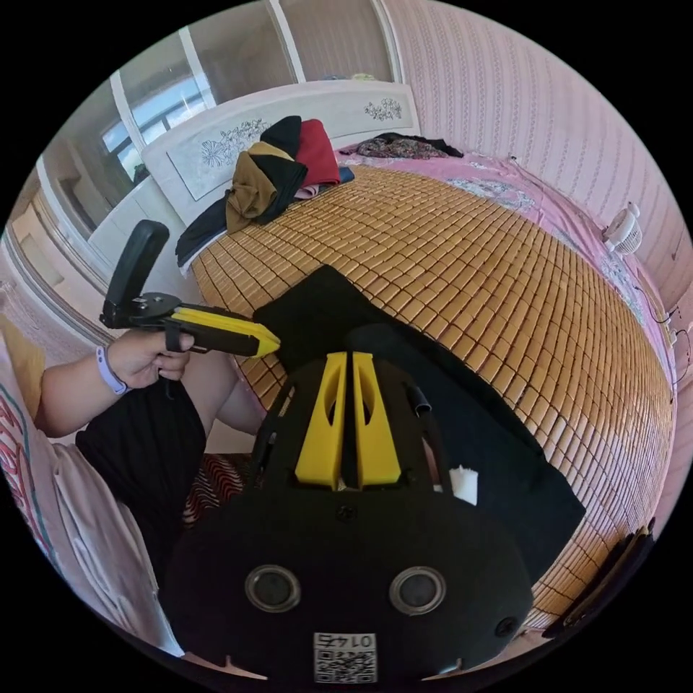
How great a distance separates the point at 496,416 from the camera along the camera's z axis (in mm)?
186

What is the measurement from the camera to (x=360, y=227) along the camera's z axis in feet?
1.291

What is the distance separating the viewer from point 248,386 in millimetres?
271

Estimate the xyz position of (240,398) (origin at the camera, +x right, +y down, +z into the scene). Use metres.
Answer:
(-0.244, 0.104, 0.416)

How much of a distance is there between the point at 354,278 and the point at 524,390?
0.984ft

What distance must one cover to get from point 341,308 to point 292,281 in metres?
0.125

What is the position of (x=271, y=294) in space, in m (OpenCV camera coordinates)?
(-0.134, -0.102, 0.334)

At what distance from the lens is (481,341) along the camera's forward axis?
24.0 cm

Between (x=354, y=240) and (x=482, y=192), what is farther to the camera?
(x=482, y=192)

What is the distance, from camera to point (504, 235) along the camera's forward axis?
1.095 feet

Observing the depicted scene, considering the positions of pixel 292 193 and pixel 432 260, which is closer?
pixel 432 260

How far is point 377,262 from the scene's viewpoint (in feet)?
1.090

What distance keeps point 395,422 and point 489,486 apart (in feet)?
0.625

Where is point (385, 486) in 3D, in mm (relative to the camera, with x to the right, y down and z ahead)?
(12, 42, 55)

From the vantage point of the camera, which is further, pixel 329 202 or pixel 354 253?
pixel 329 202

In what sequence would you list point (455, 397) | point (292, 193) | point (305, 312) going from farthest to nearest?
point (292, 193) > point (305, 312) > point (455, 397)

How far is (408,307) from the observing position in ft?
0.926

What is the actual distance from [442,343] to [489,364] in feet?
0.226

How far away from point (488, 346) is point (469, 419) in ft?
0.351

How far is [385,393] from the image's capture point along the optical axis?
0.282ft

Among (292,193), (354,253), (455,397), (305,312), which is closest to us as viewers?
(455,397)

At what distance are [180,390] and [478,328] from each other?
0.471m

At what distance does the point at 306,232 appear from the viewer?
41.1 cm
